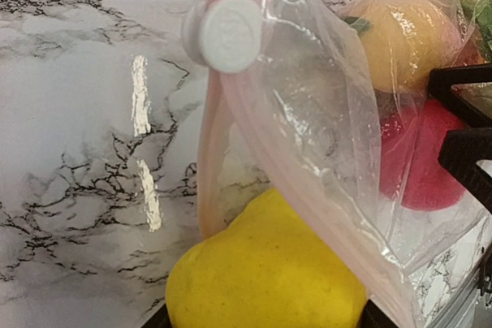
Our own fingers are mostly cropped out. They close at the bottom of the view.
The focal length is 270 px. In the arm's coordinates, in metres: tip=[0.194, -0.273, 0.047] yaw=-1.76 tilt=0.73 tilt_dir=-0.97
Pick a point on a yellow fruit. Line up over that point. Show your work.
Yellow fruit: pixel (412, 38)
Where the gripper would land: (267, 316)
Error right in the image: about 0.089 m
Error up in the image: about 0.132 m
Image right, in the arm's axes = (cos(yaw), sin(yaw)) = (cos(-1.76), sin(-1.76)) = (-0.188, -0.982)
Image up, in the arm's axes = (-sin(yaw), cos(yaw)) = (0.982, -0.188)
Move = error right * image right + error up * image up = 0.089 * (-0.188, -0.982) + 0.132 * (0.982, -0.188) = (0.113, -0.112) m
Target = tip + move = (0.194, -0.273) + (0.113, -0.112) = (0.307, -0.385) m
Length of the move = sqrt(0.113^2 + (-0.112)^2) = 0.159 m
Lined up already (within 0.02 m)? 0.159 >= 0.02, so no
